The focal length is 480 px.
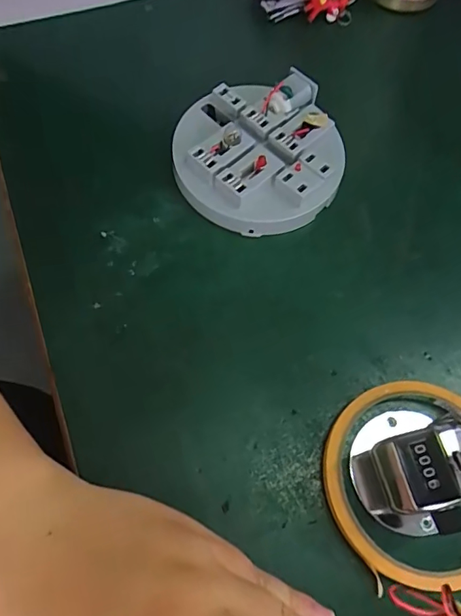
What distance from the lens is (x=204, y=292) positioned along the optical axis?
268 mm

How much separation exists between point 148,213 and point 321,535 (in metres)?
0.193

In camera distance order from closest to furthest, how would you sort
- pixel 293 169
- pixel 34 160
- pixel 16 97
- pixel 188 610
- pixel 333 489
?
pixel 188 610 → pixel 333 489 → pixel 293 169 → pixel 16 97 → pixel 34 160

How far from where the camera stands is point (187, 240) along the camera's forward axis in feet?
0.911

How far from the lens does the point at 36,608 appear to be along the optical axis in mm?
163

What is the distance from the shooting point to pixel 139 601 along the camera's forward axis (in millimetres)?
166

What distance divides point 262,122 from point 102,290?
139mm

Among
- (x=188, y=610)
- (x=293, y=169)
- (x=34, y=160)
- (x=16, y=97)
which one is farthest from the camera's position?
(x=34, y=160)

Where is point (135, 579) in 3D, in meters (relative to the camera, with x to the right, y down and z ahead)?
(-0.033, 0.095, 0.172)

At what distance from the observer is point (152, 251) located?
27.4cm

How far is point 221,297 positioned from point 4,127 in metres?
0.243

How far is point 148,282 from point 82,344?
0.160 ft

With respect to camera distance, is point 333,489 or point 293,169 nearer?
point 333,489

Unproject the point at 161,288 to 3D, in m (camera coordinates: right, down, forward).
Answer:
(-0.039, -0.011, 0.268)

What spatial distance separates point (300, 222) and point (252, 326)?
68 millimetres

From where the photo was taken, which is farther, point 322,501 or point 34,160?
point 34,160

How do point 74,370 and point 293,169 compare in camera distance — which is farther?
point 293,169

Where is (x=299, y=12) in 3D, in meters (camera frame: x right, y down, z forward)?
(0.052, -0.225, 0.355)

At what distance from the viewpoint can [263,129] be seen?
0.939 feet

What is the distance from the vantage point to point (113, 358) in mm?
254

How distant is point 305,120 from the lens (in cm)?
29.0

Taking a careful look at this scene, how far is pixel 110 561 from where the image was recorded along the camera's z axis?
177 millimetres

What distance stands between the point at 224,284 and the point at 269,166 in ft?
0.240
